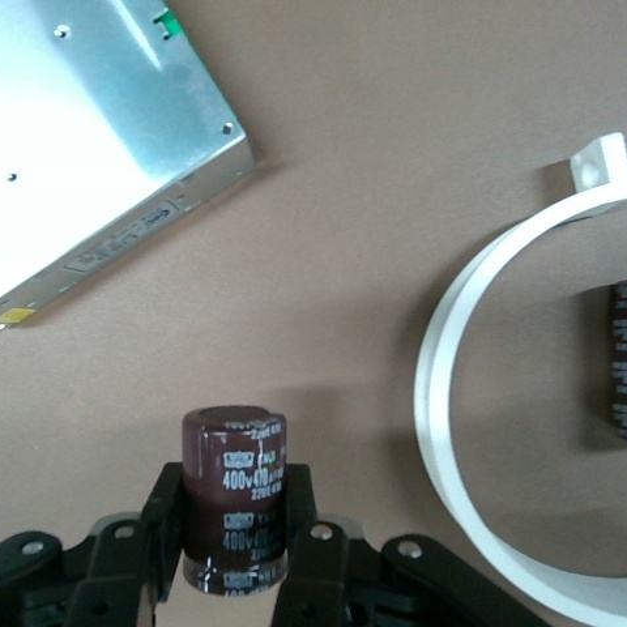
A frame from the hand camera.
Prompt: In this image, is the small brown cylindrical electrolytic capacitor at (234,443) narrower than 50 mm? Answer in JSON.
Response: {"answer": true}

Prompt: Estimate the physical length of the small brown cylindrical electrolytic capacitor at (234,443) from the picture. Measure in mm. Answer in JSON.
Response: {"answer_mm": 49}

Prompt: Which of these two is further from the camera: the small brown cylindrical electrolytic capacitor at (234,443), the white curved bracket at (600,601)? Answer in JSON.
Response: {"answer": "white curved bracket"}

